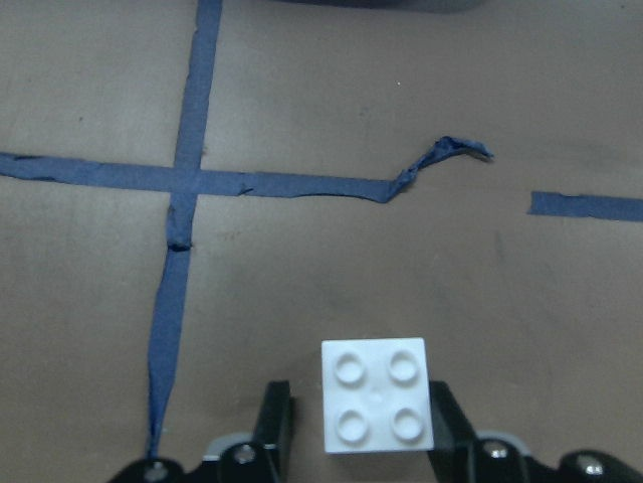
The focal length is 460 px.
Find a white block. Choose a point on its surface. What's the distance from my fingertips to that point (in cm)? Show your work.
Where the fingertips would meet: pixel (358, 413), depth ≈ 16.0 cm
White block: pixel (376, 377), depth ≈ 14.3 cm
Forward = object depth - fingertip depth = 14.3 - 16.0 = -1.7 cm
Right of the fingertips ≈ 0.4 cm
Down from the fingertips ≈ -1.7 cm
Distance = sqrt(forward^2 + right^2 + down^2) = sqrt((-1.7)^2 + 0.4^2 + (-1.7)^2) = 2.4 cm
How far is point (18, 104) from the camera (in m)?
0.182
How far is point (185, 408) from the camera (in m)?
0.154
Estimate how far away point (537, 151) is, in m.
0.196
